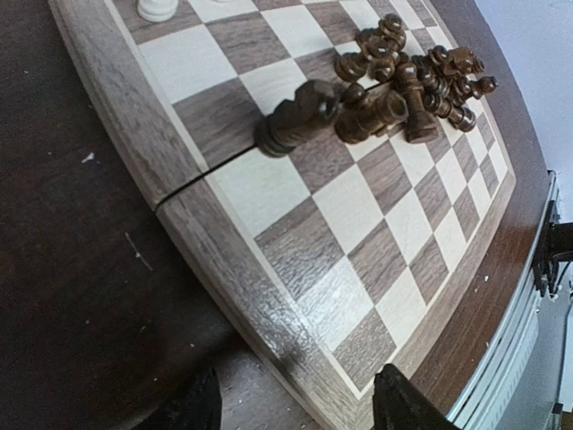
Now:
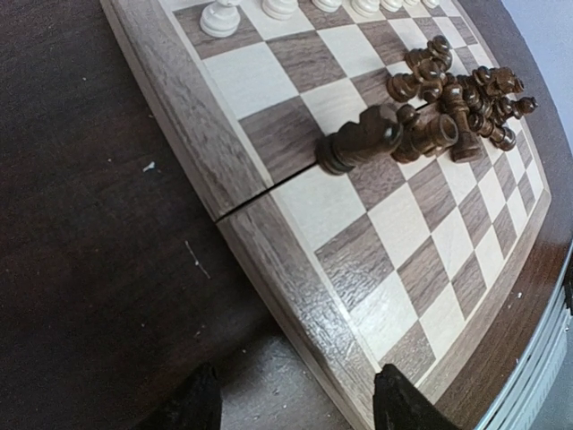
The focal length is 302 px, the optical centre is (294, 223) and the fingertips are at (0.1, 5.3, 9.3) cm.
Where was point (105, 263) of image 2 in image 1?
[47, 260]
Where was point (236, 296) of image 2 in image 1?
[180, 287]
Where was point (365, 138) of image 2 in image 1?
[299, 115]
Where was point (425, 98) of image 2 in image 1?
[377, 78]
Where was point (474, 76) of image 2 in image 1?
[430, 55]
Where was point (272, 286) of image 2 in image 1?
[211, 275]
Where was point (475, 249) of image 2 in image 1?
[435, 232]
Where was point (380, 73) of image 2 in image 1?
[328, 53]
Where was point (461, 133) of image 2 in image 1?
[415, 113]
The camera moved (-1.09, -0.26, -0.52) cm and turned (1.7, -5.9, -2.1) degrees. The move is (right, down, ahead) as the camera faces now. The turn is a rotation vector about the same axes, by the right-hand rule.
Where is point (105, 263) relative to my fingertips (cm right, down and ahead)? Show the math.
Same point in image 1: (47, 260)
Lens distortion: too large to triangulate
Estimated depth ≈ 10.4 cm
Right of the camera ≈ -7.6 cm
Down from the camera ≈ 1.6 cm
Offset = (right, down, depth) − fingertips = (-7.6, 1.6, 10.4) − (0.1, 5.3, 9.3) = (-7.7, -3.7, 1.1) cm
Is that point where the fingertips would close? no
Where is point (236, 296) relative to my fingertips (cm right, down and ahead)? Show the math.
Same point in image 1: (180, 287)
Lens distortion: too large to triangulate
Estimated depth ≈ 12.5 cm
Right of the camera = (x − centre x) × depth / focal length = (236 − 294) × 12.5 / 302 = -2.4 cm
Down from the camera = (y − centre y) × depth / focal length = (296 − 223) × 12.5 / 302 = 3.0 cm
Offset = (right, down, depth) − fingertips = (-2.4, 3.0, 12.5) − (0.1, 5.3, 9.3) = (-2.5, -2.3, 3.2) cm
Is that point where the fingertips would close? no
